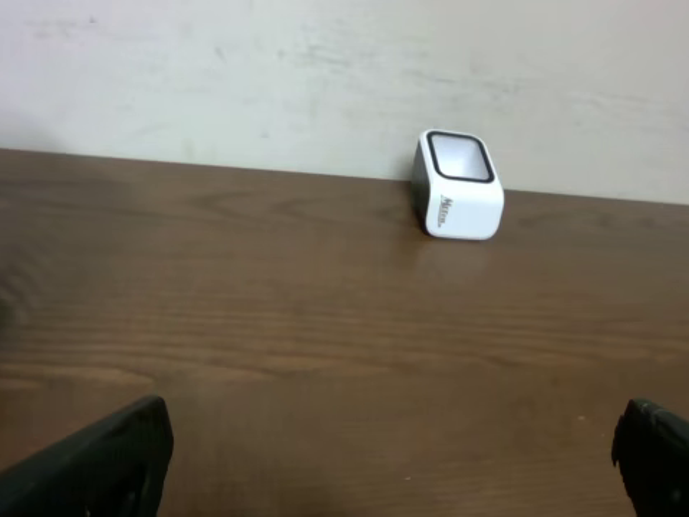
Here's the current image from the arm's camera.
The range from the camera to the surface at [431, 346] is 36.6 cm.
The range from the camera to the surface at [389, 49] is 54.3 cm.
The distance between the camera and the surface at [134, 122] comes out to 55.3 cm.
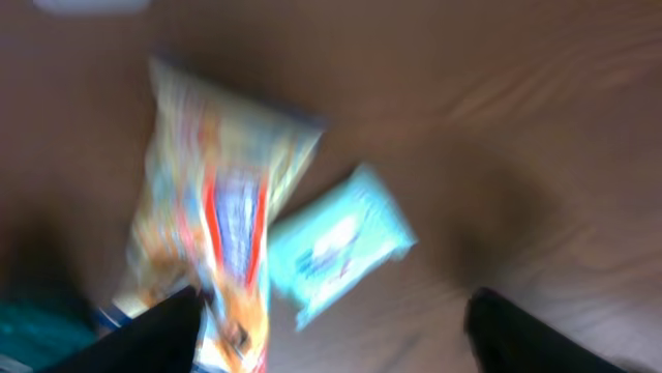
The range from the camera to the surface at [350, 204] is 32.3 cm.
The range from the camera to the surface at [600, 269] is 42.4 cm.
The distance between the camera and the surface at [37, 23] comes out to 28.7 cm.
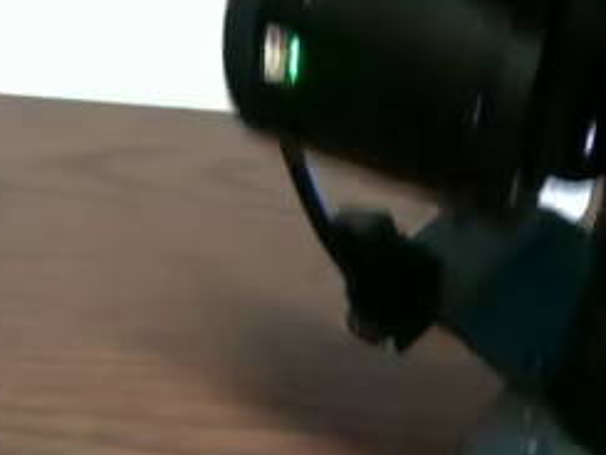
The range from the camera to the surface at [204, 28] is 59.0 cm.
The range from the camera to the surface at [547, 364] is 19.4 cm.
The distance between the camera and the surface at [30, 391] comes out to 34.8 cm.
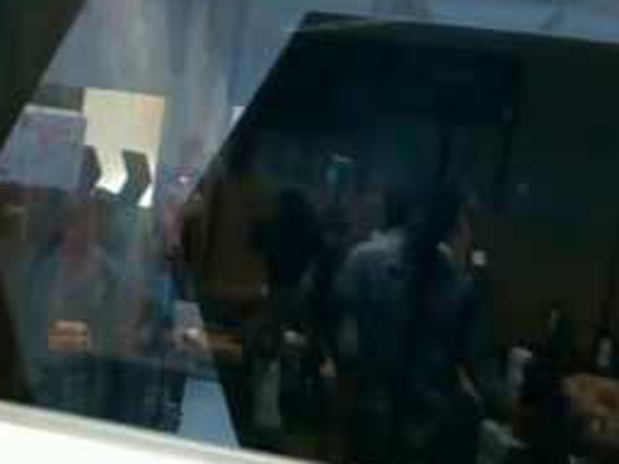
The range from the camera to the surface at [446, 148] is 79.0 cm.
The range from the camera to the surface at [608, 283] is 79.7 cm.
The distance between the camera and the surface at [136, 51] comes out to 77.4 cm.
